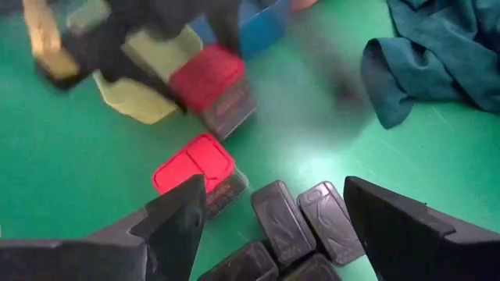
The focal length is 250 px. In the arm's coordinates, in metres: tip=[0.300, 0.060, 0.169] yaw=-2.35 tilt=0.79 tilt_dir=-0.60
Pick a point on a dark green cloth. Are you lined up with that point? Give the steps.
Dark green cloth: pixel (433, 65)
Spot straight below the gripper: (288, 215)
Gap right in the picture ≈ 0.161 m
Gap up in the picture ≈ 0.157 m
Picture right, in the arm's axes = (cos(yaw), sin(yaw)) = (cos(-2.35), sin(-2.35)) = (-0.703, -0.711)
Picture up, in the arm's axes = (-sin(yaw), cos(yaw)) = (0.711, -0.703)
Move = gap right × picture right + gap up × picture up = 0.161 × (-0.703, -0.711) + 0.157 × (0.711, -0.703) = (-0.002, -0.225) m
Goal = tip + move = (0.300, 0.060) + (-0.002, -0.225) = (0.298, -0.165) m
Distance to move = √((-0.002)² + (-0.225)²) = 0.225 m
Lined up (within 0.02 m)? 0.225 ≥ 0.02, so no
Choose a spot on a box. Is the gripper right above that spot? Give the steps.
Box: pixel (208, 83)
Spot straight below the gripper: (288, 215)
Gap right in the picture ≈ -0.059 m
Gap up in the picture ≈ 0.109 m
Picture right, in the arm's axes = (cos(yaw), sin(yaw)) = (cos(-2.35), sin(-2.35)) = (-0.703, -0.711)
Picture up, in the arm's axes = (-sin(yaw), cos(yaw)) = (0.711, -0.703)
Move = gap right × picture right + gap up × picture up = -0.059 × (-0.703, -0.711) + 0.109 × (0.711, -0.703) = (0.119, -0.035) m
Goal = tip + move = (0.300, 0.060) + (0.119, -0.035) = (0.419, 0.025) m
Distance to move = √(0.119² + (-0.035)²) = 0.124 m
Lined up (within 0.02 m)? 0.124 ≥ 0.02, so no
